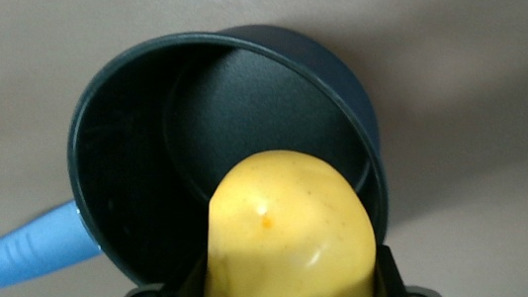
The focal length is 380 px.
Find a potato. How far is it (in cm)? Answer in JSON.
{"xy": [289, 285], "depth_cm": 12.4}
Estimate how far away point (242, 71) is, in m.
0.248
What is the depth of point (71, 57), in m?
0.280
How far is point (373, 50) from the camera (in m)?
0.239
